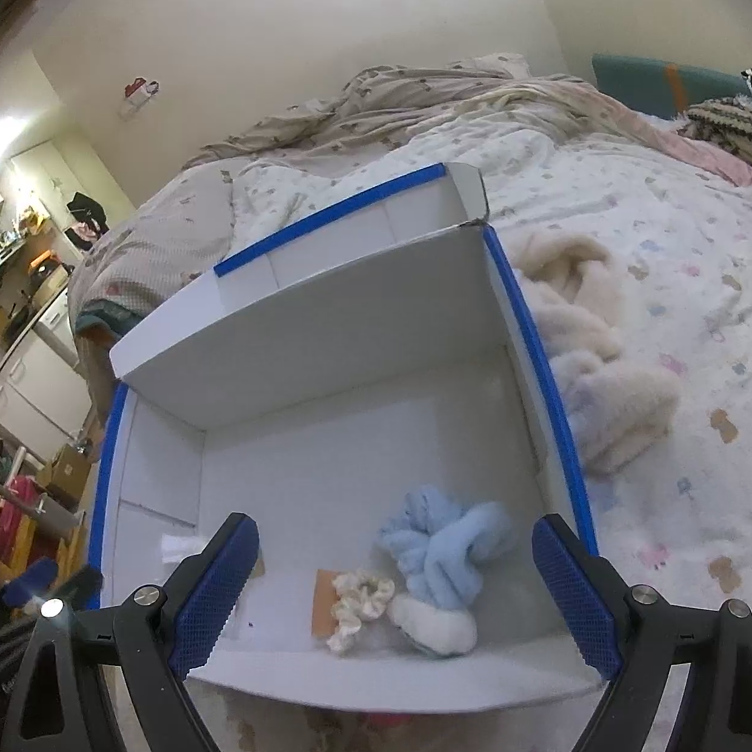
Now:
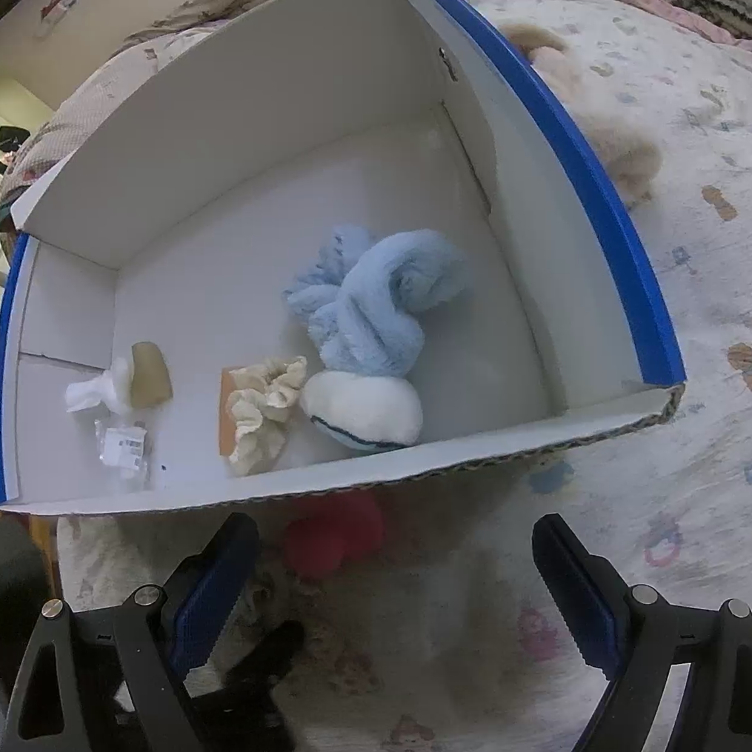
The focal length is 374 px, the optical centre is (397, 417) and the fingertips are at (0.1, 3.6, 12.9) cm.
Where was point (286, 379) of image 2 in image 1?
[379, 596]
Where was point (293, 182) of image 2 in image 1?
[378, 410]
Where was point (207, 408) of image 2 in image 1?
[300, 593]
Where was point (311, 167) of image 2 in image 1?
[393, 398]
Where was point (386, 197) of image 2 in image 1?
[457, 445]
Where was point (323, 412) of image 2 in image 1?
[410, 631]
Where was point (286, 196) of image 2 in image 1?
[372, 423]
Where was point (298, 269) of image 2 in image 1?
[389, 509]
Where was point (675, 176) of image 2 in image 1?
[690, 404]
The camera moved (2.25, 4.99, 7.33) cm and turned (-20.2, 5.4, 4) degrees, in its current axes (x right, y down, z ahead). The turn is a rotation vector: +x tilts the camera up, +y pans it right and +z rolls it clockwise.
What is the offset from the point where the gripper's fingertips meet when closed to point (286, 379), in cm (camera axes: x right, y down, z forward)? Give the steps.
Same point in image 1: (379, 596)
Lens distortion: too large to triangulate
Estimated depth ≈ 16.5 cm
Right of the camera ≈ -5.1 cm
Down from the camera ≈ -1.8 cm
From the fingertips = (right, down, depth) - fingertips = (-5.1, -1.8, 16.5) - (0.1, 3.6, 12.9) = (-5.2, -5.4, 3.6) cm
Between the fingers? no
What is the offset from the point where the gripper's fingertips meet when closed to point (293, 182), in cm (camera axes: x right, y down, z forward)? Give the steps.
Same point in image 1: (378, 410)
Lens distortion: too large to triangulate
Estimated depth ≈ 21.0 cm
Right of the camera ≈ -7.1 cm
Down from the camera ≈ -16.0 cm
From the fingertips = (right, down, depth) - fingertips = (-7.1, -16.0, 21.0) - (0.1, 3.6, 12.9) = (-7.2, -19.6, 8.1) cm
Between the fingers? no
